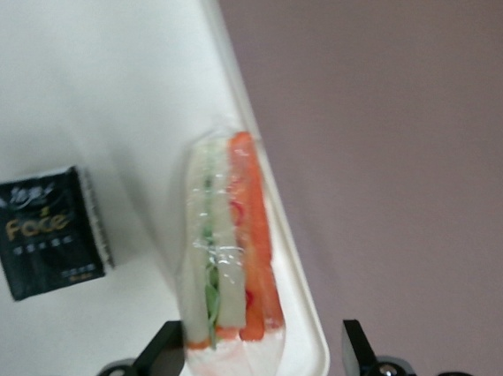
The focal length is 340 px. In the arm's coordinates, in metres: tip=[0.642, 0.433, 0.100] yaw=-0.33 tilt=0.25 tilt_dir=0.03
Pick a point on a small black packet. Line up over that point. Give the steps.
Small black packet: pixel (52, 230)
Spot straight below the gripper: (265, 329)
Offset right in the picture ≈ -0.116 m
Offset up in the picture ≈ 0.043 m
Picture right, in the arm's axes = (cos(yaw), sin(yaw)) = (cos(-0.33), sin(-0.33)) = (0.946, -0.324)
Picture up, in the arm's axes = (-sin(yaw), cos(yaw)) = (0.324, 0.946)
Move = offset right × picture right + offset up × picture up = -0.116 × (0.946, -0.324) + 0.043 × (0.324, 0.946) = (-0.096, 0.078) m
Goal = tip + move = (0.642, 0.433) + (-0.096, 0.078) = (0.546, 0.511) m
Length of the move = √((-0.096)² + 0.078²) = 0.124 m
Lined up before moving (within 0.02 m)? 0.124 ≥ 0.02, so no
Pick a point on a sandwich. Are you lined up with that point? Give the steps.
Sandwich: pixel (227, 266)
Spot straight below the gripper: (265, 329)
Offset right in the picture ≈ -0.016 m
Offset up in the picture ≈ 0.028 m
Picture right, in the arm's axes = (cos(yaw), sin(yaw)) = (cos(-0.33), sin(-0.33)) = (0.946, -0.324)
Picture up, in the arm's axes = (-sin(yaw), cos(yaw)) = (0.324, 0.946)
Move = offset right × picture right + offset up × picture up = -0.016 × (0.946, -0.324) + 0.028 × (0.324, 0.946) = (-0.006, 0.032) m
Goal = tip + move = (0.642, 0.433) + (-0.006, 0.032) = (0.636, 0.465) m
Length of the move = √((-0.006)² + 0.032²) = 0.033 m
Lined up (within 0.02 m)? 0.033 ≥ 0.02, so no
